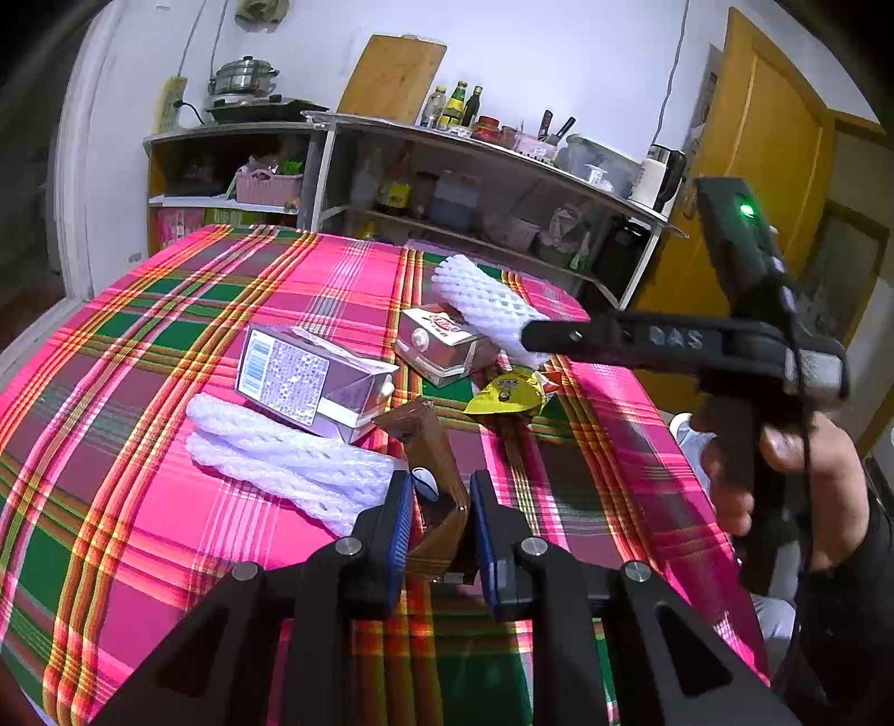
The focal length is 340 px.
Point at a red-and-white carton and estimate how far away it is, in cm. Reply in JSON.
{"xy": [438, 344], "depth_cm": 22.2}
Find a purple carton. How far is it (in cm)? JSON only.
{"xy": [309, 383], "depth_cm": 14.5}
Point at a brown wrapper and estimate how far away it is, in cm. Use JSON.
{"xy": [437, 469], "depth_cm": 11.9}
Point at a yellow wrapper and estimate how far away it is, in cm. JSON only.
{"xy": [506, 391], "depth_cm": 21.5}
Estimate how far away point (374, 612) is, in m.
0.067
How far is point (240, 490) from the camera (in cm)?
13.7
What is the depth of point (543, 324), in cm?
17.6
